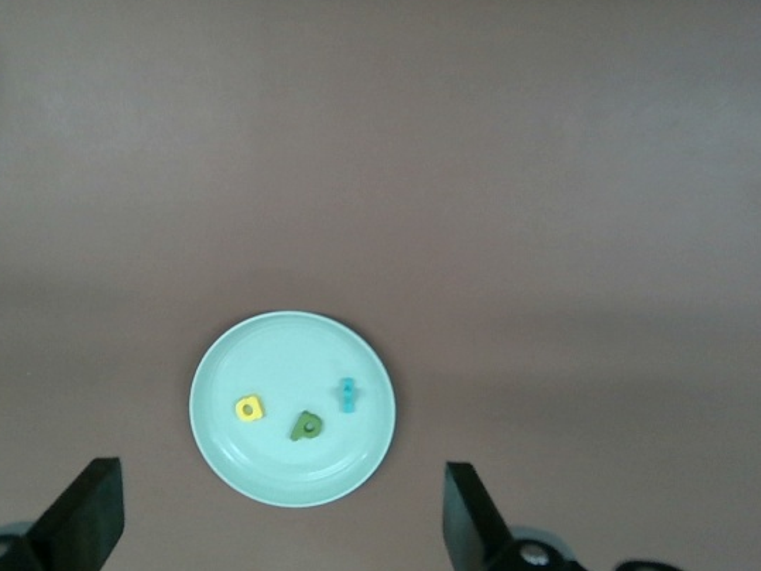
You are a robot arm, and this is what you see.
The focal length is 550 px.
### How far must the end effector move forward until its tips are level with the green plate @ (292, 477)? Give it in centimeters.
The green plate @ (292, 477) is 37.2 cm ahead.

